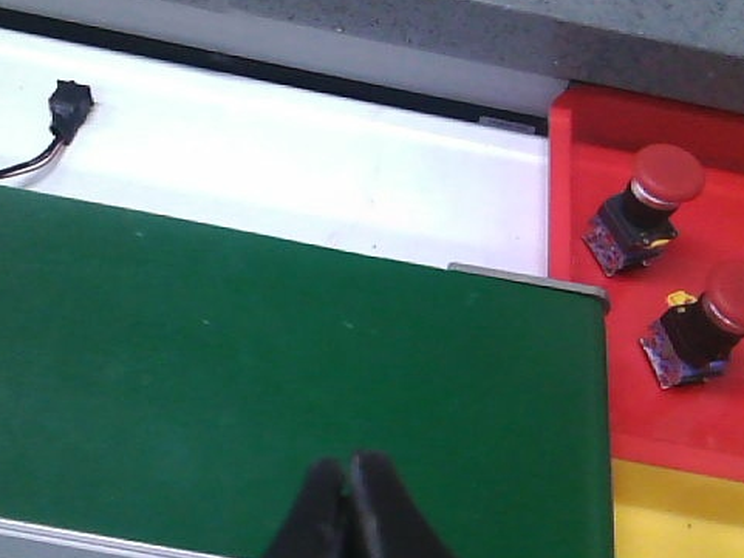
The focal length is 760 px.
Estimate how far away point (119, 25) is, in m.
0.500
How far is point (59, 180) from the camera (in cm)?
44.7
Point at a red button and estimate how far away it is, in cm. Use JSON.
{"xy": [667, 172], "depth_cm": 39.4}
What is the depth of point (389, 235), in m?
0.453
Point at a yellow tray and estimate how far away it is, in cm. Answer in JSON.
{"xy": [684, 526], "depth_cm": 37.5}
